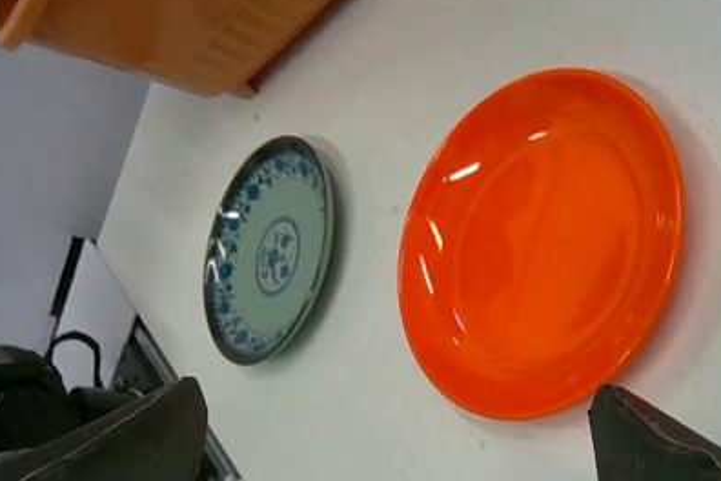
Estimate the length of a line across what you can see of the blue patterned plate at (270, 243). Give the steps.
Actual span ~ 14.9 cm
Edge pixels: (235, 361), (301, 141)
Apparent span = sqrt((301 - 235)**2 + (361 - 141)**2) = 230 px
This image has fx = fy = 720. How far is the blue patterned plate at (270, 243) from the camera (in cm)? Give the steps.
Depth = focal length * actual span / apparent span = 720 * 14.9 / 230 = 46.6 cm
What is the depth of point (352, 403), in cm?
39.6
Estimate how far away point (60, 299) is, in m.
0.81
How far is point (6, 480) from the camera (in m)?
0.09
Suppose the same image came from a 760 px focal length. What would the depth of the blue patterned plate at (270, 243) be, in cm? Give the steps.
Depth = focal length * actual span / apparent span = 760 * 14.9 / 230 = 49.2 cm
